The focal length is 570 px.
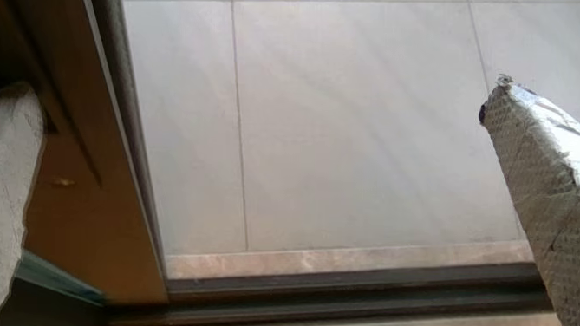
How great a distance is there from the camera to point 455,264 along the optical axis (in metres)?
1.259

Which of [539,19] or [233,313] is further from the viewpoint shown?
[539,19]

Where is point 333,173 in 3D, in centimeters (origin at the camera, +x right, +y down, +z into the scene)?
(8.8, 2.3, 126.9)

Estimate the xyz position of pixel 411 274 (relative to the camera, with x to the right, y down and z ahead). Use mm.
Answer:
(244, 230, 1221)

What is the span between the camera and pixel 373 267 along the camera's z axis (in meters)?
1.220

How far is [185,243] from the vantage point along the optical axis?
116.4 centimetres

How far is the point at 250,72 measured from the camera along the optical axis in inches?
51.15

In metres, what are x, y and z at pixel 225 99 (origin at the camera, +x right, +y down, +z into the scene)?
(-0.151, -0.144, 1.268)

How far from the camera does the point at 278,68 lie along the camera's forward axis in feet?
4.318

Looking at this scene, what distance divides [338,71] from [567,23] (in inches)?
24.83

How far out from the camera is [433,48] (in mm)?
1412

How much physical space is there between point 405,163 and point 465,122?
0.600ft

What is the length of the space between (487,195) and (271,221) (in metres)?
0.494

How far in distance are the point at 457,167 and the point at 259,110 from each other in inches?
18.34

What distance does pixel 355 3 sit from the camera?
140.9 cm

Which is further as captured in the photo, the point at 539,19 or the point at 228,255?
the point at 539,19

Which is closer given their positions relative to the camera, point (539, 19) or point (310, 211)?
point (310, 211)

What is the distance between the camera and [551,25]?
4.925 ft

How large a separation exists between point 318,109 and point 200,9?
371mm

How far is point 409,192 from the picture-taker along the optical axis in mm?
1293

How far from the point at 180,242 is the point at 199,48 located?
17.83 inches
